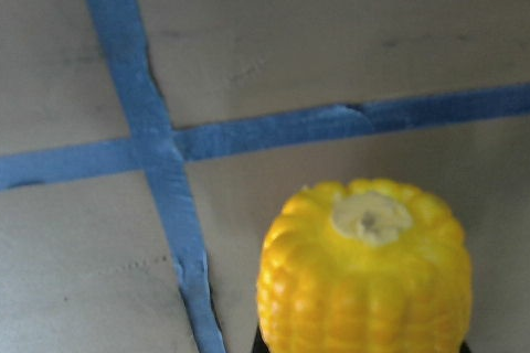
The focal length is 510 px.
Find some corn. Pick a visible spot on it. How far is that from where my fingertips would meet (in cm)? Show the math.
Where the fingertips would meet: pixel (352, 343), depth ≈ 16.0 cm
Corn: pixel (366, 296), depth ≈ 9.8 cm
Ahead = object depth − fingertip depth = 9.8 − 16.0 = -6.2 cm
Right of the fingertips ≈ -0.2 cm
Down from the fingertips ≈ -3.2 cm
Total distance = √(ahead² + right² + down²) = √((-6.2)² + (-0.2)² + (-3.2)²) = 7.0 cm
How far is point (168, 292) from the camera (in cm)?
15.8
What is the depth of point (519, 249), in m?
0.172
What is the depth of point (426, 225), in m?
0.109
